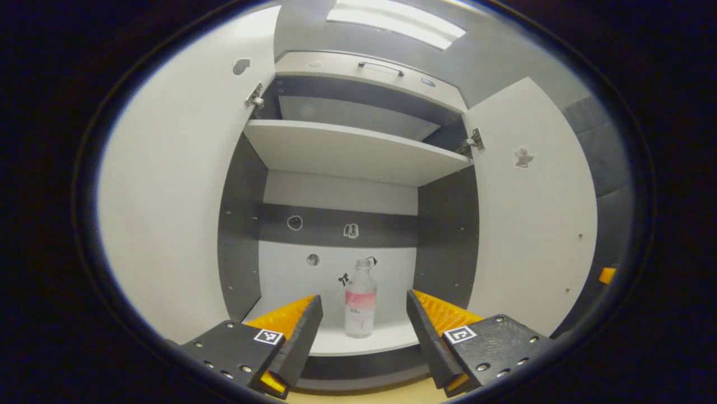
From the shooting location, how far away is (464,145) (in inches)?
14.34

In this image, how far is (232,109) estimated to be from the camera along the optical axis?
17.4cm

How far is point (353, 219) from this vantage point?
50.3 cm

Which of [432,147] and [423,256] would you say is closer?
[432,147]

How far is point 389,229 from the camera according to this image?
52.6cm

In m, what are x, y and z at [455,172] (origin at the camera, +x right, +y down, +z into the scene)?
(0.251, -0.099, 0.409)

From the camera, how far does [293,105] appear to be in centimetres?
40.8

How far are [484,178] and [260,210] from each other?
1.853ft

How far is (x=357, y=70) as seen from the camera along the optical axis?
313 millimetres

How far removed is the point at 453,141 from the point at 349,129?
0.989 feet

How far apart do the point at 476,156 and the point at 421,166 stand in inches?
5.63

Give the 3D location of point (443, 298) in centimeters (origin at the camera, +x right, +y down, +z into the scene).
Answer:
(22.7, 28.2, 38.4)

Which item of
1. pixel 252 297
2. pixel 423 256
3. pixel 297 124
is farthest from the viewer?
pixel 423 256

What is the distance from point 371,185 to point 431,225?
225 mm

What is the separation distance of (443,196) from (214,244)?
52.7cm

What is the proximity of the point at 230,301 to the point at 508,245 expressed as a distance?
53.3 cm

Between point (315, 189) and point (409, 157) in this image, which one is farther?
point (315, 189)

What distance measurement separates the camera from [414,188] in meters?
0.567

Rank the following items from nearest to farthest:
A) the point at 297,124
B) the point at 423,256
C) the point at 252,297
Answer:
the point at 297,124, the point at 252,297, the point at 423,256

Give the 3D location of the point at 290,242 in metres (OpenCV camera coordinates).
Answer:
(-0.188, 0.111, 0.458)

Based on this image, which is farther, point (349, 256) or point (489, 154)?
point (349, 256)

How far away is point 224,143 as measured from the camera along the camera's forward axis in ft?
0.627

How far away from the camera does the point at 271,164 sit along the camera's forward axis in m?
0.436
